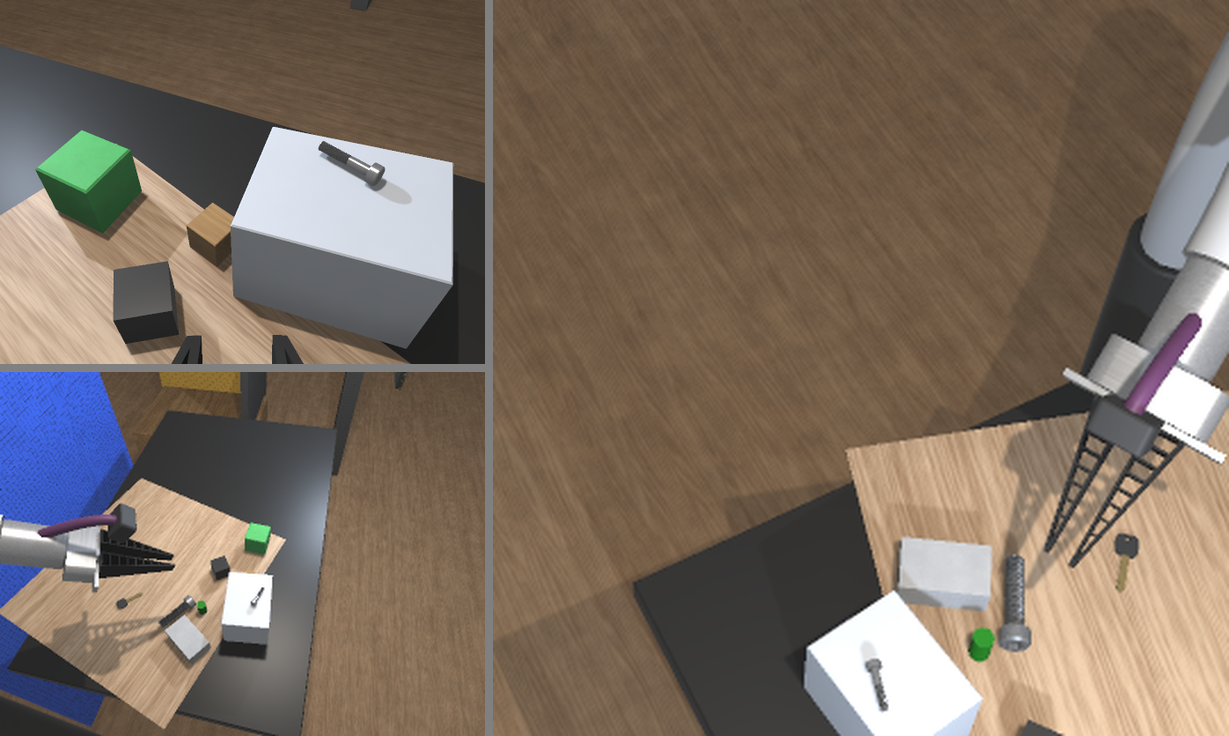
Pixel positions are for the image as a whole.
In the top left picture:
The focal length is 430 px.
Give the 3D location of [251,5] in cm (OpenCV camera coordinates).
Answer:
(5.3, -99.0, 241.9)

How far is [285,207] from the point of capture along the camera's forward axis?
21.8cm

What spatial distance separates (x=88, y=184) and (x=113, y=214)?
1.49 inches

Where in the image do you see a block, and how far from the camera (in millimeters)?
(144, 302), 228 millimeters

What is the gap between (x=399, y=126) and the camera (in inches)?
67.13

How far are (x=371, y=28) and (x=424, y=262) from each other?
2.263 metres

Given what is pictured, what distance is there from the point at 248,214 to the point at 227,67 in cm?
186.5

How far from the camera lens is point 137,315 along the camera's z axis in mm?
223

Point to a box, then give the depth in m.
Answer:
(345,237), 0.205 m

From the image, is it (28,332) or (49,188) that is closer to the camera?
(28,332)

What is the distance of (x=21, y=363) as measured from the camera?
23.6 cm

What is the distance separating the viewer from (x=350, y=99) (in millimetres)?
1826

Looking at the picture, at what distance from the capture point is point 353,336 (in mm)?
248

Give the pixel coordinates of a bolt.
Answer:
(354,164)

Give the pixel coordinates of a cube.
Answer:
(211, 233)

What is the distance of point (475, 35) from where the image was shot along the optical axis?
7.110 ft

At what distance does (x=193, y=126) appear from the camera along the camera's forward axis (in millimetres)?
377

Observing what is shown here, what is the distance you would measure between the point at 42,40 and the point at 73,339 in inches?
90.14

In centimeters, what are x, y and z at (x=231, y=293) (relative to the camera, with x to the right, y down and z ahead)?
(-0.7, 7.0, 26.6)

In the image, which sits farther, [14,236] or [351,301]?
[14,236]
